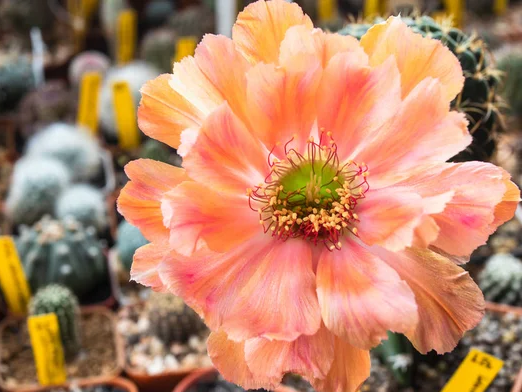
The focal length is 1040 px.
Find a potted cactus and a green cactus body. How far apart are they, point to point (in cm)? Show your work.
Potted cactus: pixel (75, 338), depth ≈ 54.5 cm
Green cactus body: pixel (473, 88), depth ≈ 42.2 cm
Gap across the image ≈ 21.4 cm
Depth gap = 54.5 - 42.2 = 12.3 cm
Distance = √(gap across the image² + depth gap²) = √(21.4² + 12.3²) = 24.7 cm
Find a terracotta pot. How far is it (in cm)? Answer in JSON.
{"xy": [33, 386], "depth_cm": 51.8}
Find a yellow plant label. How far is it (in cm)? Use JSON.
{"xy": [9, 273], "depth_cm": 55.0}
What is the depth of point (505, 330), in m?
0.50
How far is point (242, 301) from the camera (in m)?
0.35
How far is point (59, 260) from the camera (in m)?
0.58
